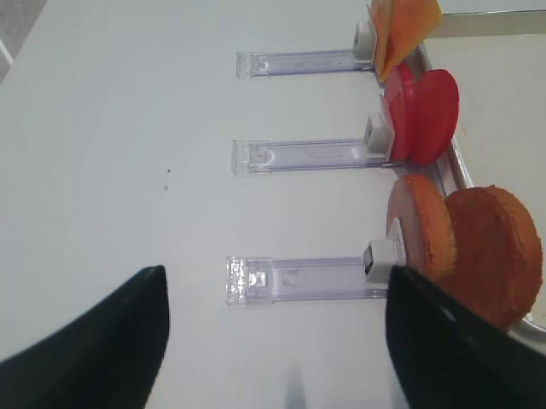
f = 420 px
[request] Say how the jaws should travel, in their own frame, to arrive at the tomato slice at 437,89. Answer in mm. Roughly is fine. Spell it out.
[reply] Right: one hundred thirty-one millimetres; up: nineteen millimetres; forward: two hundred thirty-five millimetres
